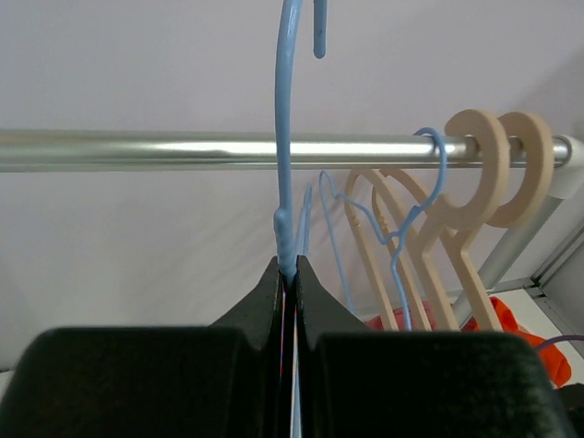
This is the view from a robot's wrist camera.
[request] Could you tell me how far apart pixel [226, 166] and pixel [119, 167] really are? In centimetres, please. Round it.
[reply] 5 cm
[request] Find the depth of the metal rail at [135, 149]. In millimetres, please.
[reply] 171 mm
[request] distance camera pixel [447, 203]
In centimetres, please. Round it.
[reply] 25 cm
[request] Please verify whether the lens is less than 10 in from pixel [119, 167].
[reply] yes
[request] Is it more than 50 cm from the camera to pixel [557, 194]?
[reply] no
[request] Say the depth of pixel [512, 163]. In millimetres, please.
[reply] 231 mm
